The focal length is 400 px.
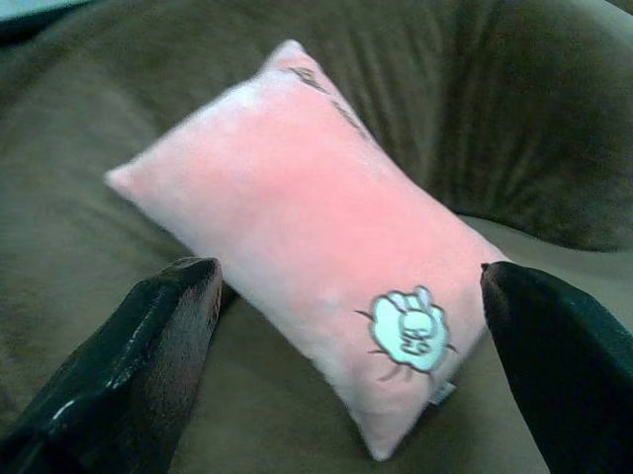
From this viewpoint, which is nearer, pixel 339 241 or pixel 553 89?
pixel 339 241

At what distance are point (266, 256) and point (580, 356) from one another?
330 mm

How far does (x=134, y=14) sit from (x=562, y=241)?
0.63m

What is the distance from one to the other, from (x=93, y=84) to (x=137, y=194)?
123 mm

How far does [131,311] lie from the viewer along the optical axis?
0.07m

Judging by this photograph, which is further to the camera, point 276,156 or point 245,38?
point 245,38

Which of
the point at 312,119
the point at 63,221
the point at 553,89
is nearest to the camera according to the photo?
the point at 63,221

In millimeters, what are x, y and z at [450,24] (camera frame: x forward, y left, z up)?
(532, -173, 284)

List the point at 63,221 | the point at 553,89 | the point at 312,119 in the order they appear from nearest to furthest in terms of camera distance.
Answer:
the point at 63,221, the point at 312,119, the point at 553,89

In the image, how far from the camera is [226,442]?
41.4 cm

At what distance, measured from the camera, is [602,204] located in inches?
20.80

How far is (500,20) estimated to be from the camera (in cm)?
51.5

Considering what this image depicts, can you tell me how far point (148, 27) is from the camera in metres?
0.44

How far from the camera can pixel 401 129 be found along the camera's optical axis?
565 mm

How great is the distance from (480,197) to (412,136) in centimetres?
14.7

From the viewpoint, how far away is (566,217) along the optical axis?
1.846 feet

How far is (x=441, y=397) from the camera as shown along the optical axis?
407 millimetres

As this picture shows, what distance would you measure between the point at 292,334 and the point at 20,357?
0.22 metres

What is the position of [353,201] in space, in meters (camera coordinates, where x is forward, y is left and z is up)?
(0.398, -0.032, 0.034)

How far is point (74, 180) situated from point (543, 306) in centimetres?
40.8

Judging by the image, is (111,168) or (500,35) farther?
(500,35)

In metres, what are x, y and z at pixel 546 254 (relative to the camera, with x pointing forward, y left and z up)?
(0.572, -0.323, -0.026)

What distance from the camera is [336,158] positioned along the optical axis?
1.347 ft
